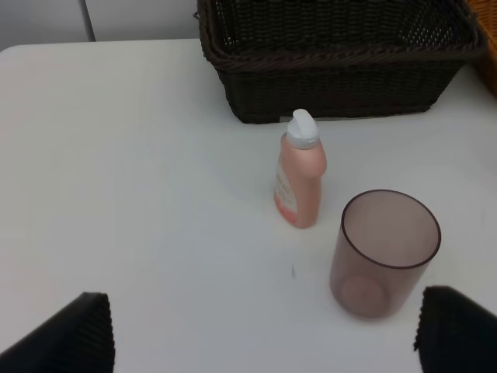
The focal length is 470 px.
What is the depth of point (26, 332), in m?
0.392
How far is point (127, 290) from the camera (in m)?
0.419
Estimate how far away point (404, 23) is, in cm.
65.8
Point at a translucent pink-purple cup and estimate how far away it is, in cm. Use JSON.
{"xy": [384, 252], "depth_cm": 40.5}
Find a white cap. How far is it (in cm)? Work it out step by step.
Position in the image: (303, 132)
Endpoints: (302, 109), (302, 148)
Size in pixels = 148 - 109 = 39 px
Actual size ≈ 3.3 cm
Depth = focal length × actual size / size in pixels = 470 × 3.3 / 39 = 39.8 cm
